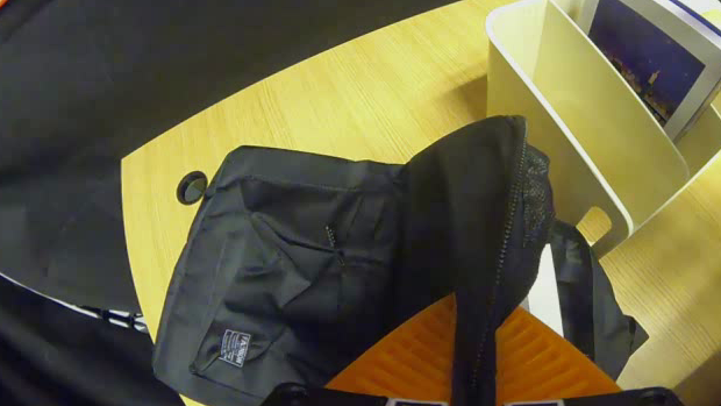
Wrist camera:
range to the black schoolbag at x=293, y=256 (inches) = 13.8
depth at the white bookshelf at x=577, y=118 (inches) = 13.8
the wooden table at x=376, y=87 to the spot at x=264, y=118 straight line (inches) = 7.0
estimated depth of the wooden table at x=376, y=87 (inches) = 20.1
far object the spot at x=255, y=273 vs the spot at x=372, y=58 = spot at x=372, y=58
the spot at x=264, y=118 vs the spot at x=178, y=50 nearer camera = spot at x=178, y=50
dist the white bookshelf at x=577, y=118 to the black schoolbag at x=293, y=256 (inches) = 13.6
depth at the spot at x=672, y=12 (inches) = 6.6
